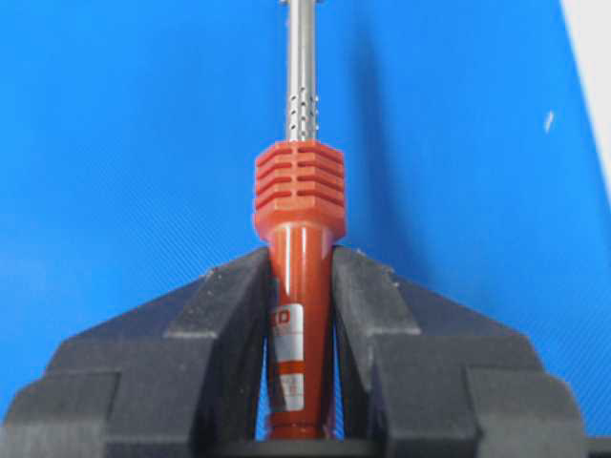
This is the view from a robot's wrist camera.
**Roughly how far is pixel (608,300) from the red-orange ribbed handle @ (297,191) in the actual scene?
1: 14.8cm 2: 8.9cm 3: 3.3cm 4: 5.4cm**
2

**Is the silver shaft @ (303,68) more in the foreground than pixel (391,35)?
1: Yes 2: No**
1

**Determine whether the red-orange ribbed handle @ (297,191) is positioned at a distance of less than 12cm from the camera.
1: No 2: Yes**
1

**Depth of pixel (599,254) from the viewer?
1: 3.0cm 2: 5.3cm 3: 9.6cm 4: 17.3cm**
4

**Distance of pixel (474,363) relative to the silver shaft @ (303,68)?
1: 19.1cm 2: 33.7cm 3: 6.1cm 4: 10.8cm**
4

